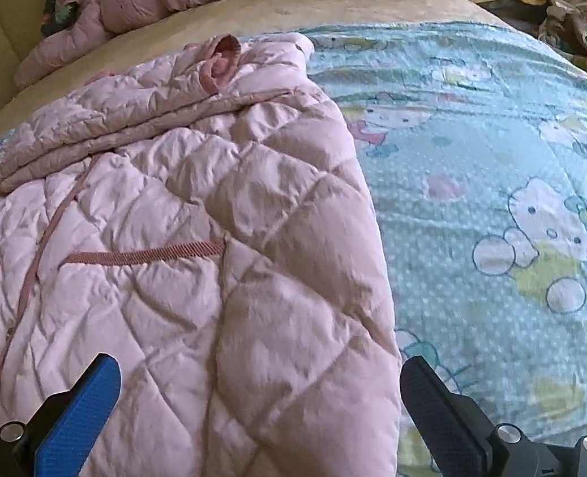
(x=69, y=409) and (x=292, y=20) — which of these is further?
(x=292, y=20)

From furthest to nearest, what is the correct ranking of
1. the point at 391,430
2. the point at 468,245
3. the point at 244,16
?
the point at 244,16 > the point at 468,245 > the point at 391,430

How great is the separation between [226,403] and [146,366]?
0.054 metres

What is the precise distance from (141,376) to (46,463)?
11.9 cm

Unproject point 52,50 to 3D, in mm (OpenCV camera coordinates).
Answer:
(-1097, -927, 1167)

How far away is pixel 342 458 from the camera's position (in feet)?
0.351

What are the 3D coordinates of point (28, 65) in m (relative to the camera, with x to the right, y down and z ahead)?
(-1.260, -0.893, 1.173)

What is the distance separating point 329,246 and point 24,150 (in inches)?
16.36

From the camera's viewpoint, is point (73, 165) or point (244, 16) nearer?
point (73, 165)

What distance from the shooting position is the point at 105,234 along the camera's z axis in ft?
0.829

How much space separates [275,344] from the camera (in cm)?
15.5

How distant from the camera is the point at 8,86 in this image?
6.338 ft

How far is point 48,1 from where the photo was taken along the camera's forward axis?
1209 millimetres

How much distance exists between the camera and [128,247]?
0.775ft

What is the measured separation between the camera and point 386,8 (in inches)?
25.66

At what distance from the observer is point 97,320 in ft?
0.626

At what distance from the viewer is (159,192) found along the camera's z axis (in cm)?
27.1

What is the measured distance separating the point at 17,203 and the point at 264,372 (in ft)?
1.234

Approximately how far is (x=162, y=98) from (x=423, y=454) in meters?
0.376

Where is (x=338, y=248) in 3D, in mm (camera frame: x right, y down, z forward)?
(24, 5, 183)

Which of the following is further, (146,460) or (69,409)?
(146,460)

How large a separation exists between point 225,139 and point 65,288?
18.0 cm

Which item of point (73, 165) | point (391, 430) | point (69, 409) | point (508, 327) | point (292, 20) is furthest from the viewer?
point (292, 20)
